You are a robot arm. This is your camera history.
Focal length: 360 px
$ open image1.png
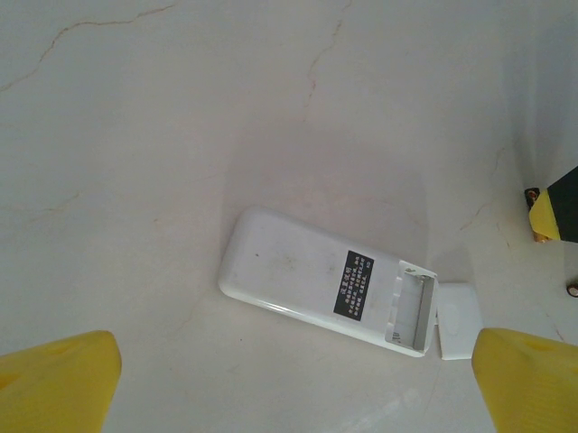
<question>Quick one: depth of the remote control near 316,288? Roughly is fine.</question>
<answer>195 mm.</answer>
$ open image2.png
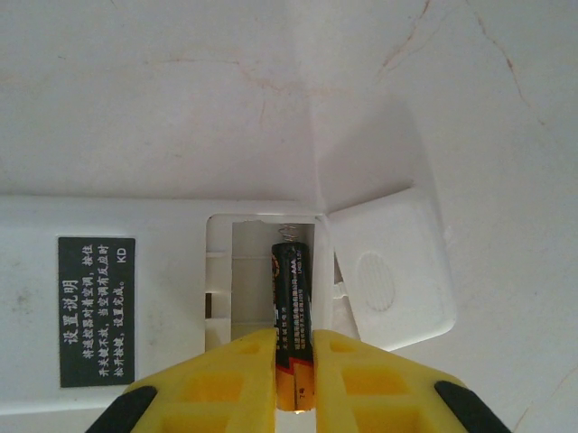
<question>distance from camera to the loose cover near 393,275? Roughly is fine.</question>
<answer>110 mm.</answer>
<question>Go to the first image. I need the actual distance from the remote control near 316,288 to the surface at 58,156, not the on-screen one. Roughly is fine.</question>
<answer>159 mm.</answer>
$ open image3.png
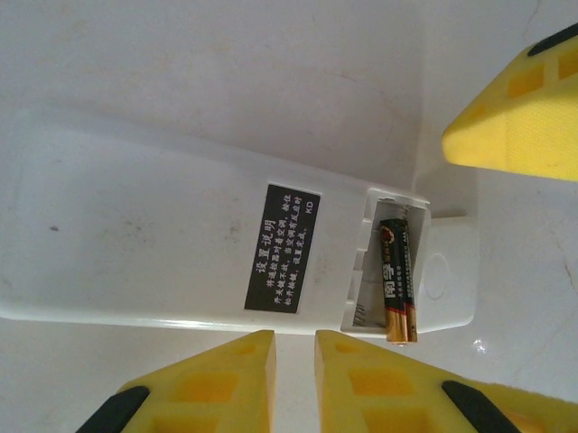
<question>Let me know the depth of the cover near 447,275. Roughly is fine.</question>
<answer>150 mm.</answer>
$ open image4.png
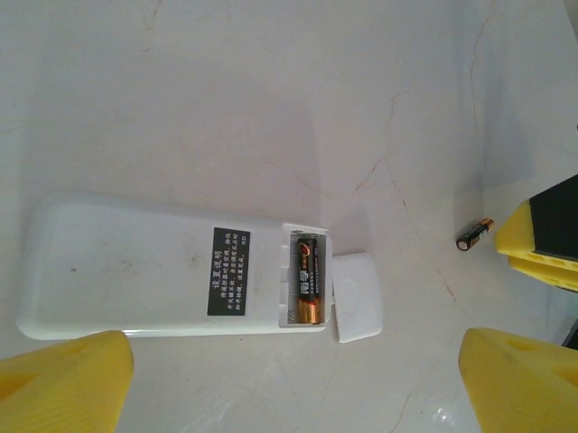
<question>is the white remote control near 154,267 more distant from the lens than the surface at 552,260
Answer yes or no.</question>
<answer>No.</answer>
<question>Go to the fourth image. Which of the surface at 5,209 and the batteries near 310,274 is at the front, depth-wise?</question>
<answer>The surface at 5,209.</answer>
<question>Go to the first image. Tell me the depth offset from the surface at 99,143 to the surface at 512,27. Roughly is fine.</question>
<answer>142 mm.</answer>
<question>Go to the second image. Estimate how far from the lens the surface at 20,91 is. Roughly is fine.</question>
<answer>95 mm.</answer>
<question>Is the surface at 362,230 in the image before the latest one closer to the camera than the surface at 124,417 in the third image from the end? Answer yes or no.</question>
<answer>No.</answer>
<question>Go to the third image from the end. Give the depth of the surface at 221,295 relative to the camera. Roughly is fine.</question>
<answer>93 mm.</answer>
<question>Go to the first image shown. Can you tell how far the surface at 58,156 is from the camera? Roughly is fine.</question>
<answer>191 mm.</answer>
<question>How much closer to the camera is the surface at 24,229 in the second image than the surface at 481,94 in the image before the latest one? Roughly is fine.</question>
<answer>37 mm.</answer>
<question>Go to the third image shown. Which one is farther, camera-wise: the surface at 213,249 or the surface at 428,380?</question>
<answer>The surface at 213,249.</answer>
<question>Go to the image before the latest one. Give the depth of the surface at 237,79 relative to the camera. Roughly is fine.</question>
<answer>115 mm.</answer>
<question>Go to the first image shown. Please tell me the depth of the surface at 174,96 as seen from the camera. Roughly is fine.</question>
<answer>220 mm.</answer>
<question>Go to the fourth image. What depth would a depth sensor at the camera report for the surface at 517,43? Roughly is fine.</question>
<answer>382 mm.</answer>
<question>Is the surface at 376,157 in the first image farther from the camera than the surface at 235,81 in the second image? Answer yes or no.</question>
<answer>Yes.</answer>
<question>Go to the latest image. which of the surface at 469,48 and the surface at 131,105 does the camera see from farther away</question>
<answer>The surface at 469,48.</answer>
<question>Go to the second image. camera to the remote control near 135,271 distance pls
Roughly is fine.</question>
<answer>86 mm.</answer>
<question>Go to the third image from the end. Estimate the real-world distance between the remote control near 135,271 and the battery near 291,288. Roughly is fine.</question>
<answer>39 mm.</answer>
